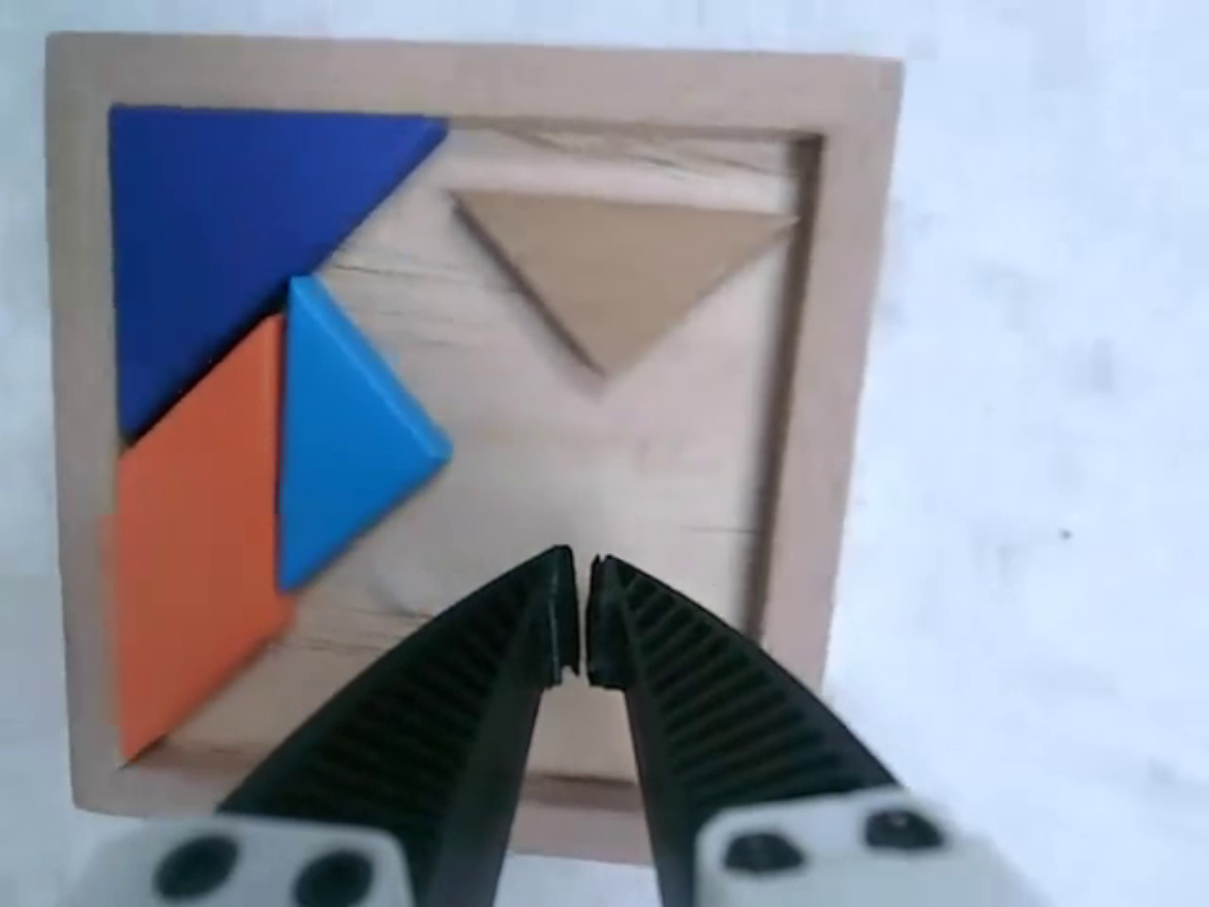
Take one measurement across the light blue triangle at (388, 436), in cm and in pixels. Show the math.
True span ≈ 2.5 cm
Endpoints: (281, 432), (447, 439)
Span in pixels = sqrt((447 - 281)^2 + (439 - 432)^2) = 166 px
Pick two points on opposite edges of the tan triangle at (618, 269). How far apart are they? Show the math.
True span ≈ 2.6 cm
Endpoints: (609, 379), (624, 202)
Span in pixels = sqrt((624 - 609)^2 + (379 - 202)^2) = 178 px
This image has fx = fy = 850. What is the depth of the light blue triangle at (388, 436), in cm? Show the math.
Distance from the camera = focal length * true span / span in pixels = 850 * 2.5 / 166 = 12.8 cm
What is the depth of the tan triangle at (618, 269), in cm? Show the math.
Distance from the camera = focal length * true span / span in pixels = 850 * 2.6 / 178 = 12.4 cm
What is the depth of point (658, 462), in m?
0.134
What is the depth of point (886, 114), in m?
0.124
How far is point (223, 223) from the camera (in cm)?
12.7
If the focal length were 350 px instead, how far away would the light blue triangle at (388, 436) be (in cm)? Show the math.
Distance from the camera = focal length * true span / span in pixels = 350 * 2.5 / 166 = 5.3 cm
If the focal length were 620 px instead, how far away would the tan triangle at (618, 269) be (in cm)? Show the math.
Distance from the camera = focal length * true span / span in pixels = 620 * 2.6 / 178 = 9.1 cm
